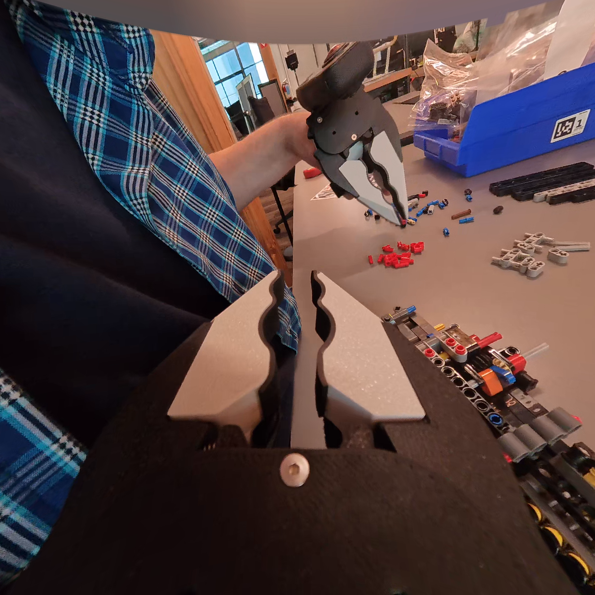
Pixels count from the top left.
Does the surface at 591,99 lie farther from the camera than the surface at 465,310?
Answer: Yes.
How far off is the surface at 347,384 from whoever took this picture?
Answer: I'd say 0.071 meters.
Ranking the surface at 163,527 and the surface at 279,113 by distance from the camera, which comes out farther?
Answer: I think the surface at 279,113.
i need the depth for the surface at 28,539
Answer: It's about 0.107 meters away.
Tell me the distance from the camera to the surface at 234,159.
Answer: 0.360 meters, roughly.
